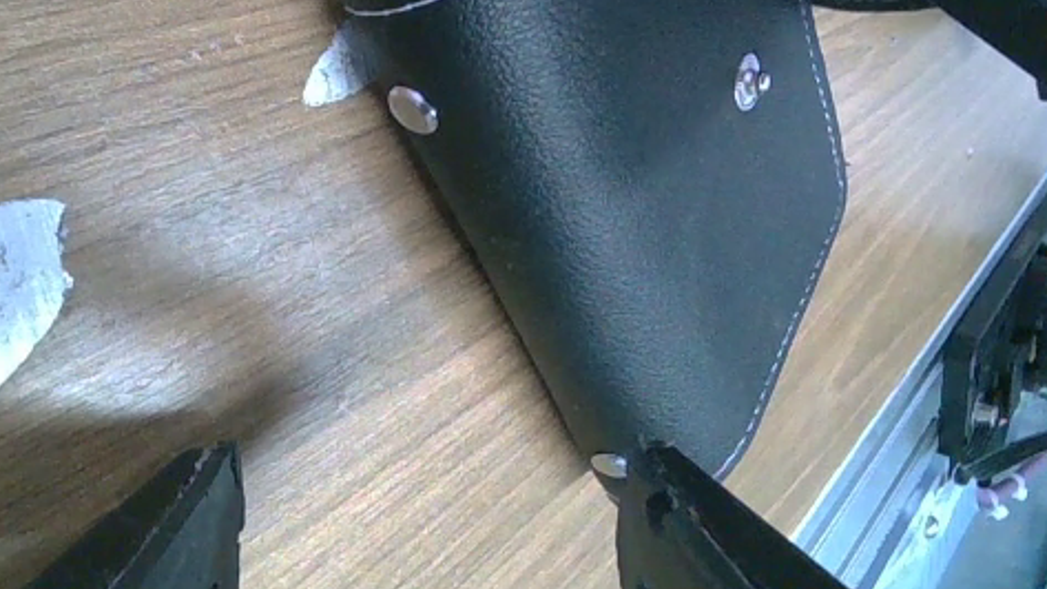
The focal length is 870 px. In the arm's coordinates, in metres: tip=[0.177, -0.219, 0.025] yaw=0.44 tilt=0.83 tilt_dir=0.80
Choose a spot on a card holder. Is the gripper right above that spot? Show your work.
Card holder: at (585, 18)
Where the gripper would land: (320, 445)
Gap right in the picture ≈ 0.022 m
Gap up in the picture ≈ 0.052 m
Picture right, in the arm's axes = (cos(yaw), sin(yaw)) = (cos(0.44), sin(0.44)) = (0.905, 0.426)
Picture up, in the arm's axes = (-sin(yaw), cos(yaw)) = (-0.426, 0.905)
Move = gap right · picture right + gap up · picture up = 0.022 · (0.905, 0.426) + 0.052 · (-0.426, 0.905) = (-0.002, 0.056) m
New position = tip + move = (0.177, -0.219) + (-0.002, 0.056) = (0.175, -0.163) m
Distance to move = √((-0.002)² + 0.056²) = 0.056 m
Lined up (within 0.02 m)? 0.056 ≥ 0.02, so no
